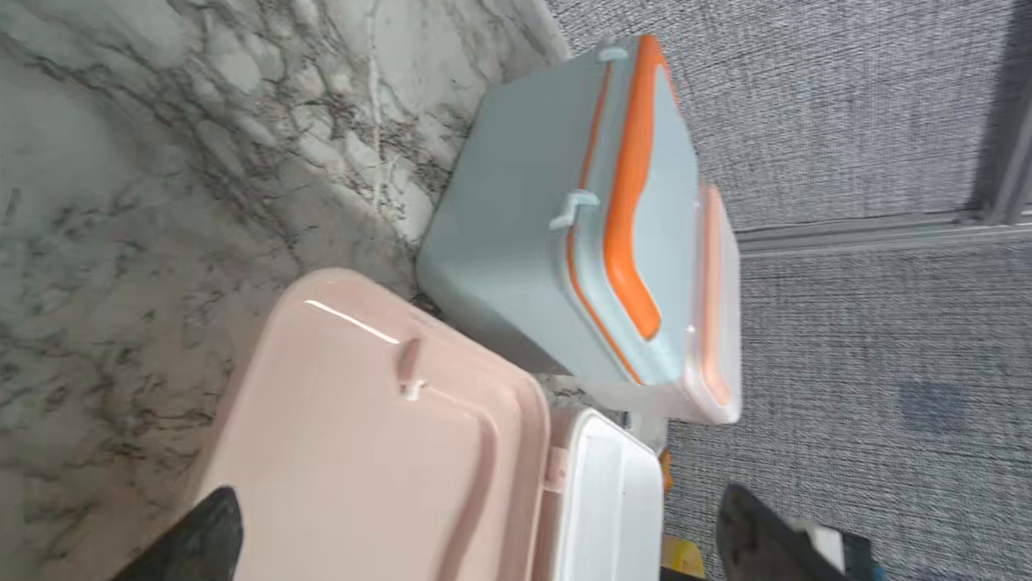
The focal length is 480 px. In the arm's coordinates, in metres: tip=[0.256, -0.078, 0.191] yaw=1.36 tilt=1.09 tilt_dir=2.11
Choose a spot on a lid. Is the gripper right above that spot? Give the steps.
Lid: pixel (376, 448)
Going straight down, the gripper lands at: (122, 418)
Offset right in the image ≈ 0.062 m
Offset up in the image ≈ -0.011 m
Image right, in the arm's axes = (cos(yaw), sin(yaw)) = (cos(1.36), sin(1.36)) = (0.209, 0.978)
Image up, in the arm's axes = (-sin(yaw), cos(yaw)) = (-0.978, 0.209)
Move = offset right · image right + offset up · image up = 0.062 · (0.209, 0.978) + (-0.011) · (-0.978, 0.209) = (0.024, 0.058) m
Target = tip + move = (0.256, -0.078) + (0.024, 0.058) = (0.280, -0.020) m
Length of the move = √(0.024² + 0.058²) = 0.063 m
Lined up (within 0.02 m)? 0.063 ≥ 0.02, so no
